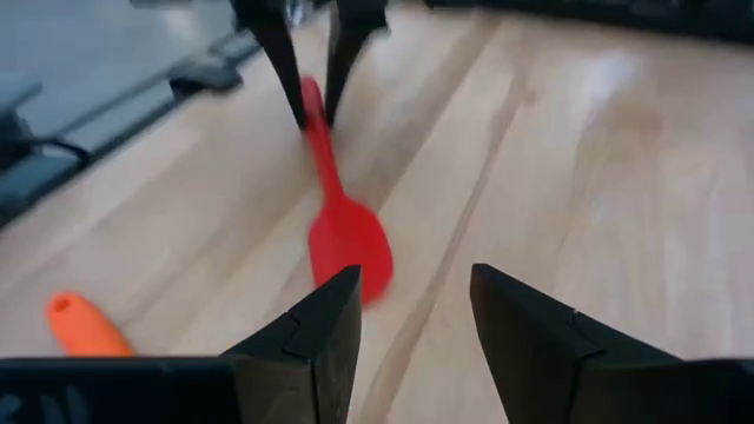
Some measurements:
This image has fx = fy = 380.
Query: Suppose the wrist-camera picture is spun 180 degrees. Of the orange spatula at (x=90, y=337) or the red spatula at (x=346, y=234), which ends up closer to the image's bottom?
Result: The red spatula.
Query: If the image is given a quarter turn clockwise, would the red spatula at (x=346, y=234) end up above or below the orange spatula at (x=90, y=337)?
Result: Below.
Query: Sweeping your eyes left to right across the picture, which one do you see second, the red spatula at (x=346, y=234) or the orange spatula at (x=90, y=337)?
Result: The red spatula.
